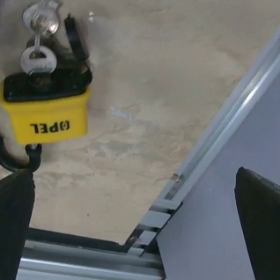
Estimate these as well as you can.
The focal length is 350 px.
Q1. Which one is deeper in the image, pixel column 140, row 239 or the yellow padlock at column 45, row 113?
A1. Pixel column 140, row 239 is further.

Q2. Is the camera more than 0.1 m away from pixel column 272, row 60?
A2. Yes.

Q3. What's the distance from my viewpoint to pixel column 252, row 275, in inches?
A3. I'd estimate 9.6 in.

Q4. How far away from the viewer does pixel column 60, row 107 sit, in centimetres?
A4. Maybe 19.3 cm.

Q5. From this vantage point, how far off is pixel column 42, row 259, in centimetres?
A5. The camera is 32.3 cm from pixel column 42, row 259.

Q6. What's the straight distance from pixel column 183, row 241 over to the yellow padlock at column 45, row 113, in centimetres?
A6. 19.8 cm

